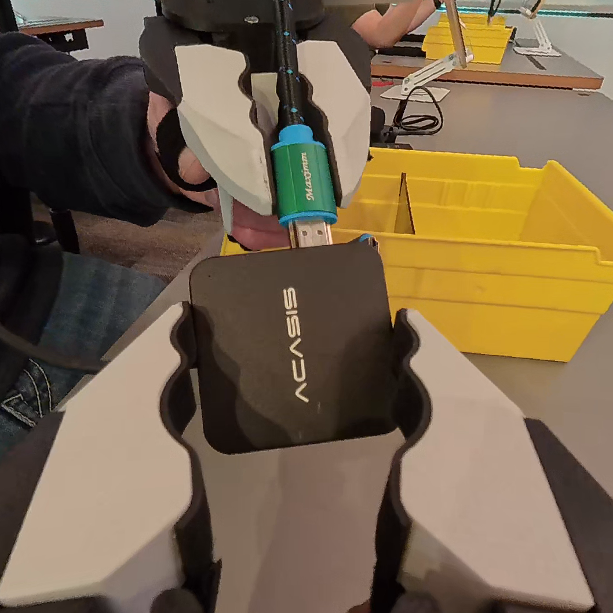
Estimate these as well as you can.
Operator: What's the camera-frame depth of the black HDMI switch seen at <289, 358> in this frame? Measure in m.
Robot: 0.139 metres.
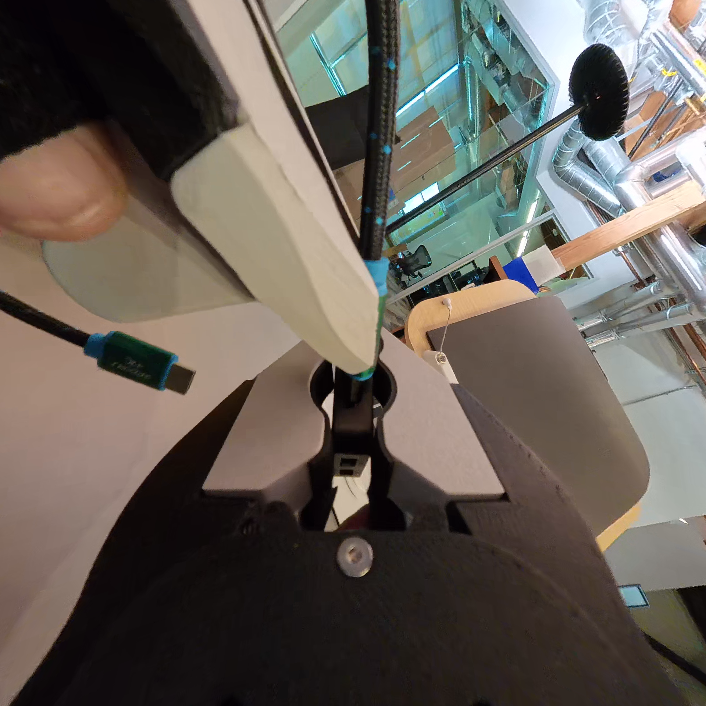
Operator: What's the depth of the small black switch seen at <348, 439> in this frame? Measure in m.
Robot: 0.093 metres.
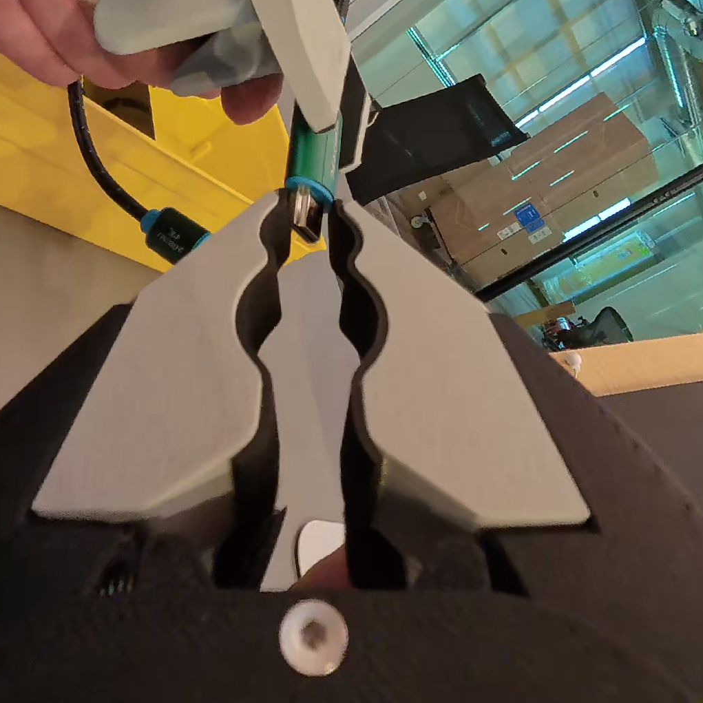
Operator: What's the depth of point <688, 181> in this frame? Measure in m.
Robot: 1.713 metres.
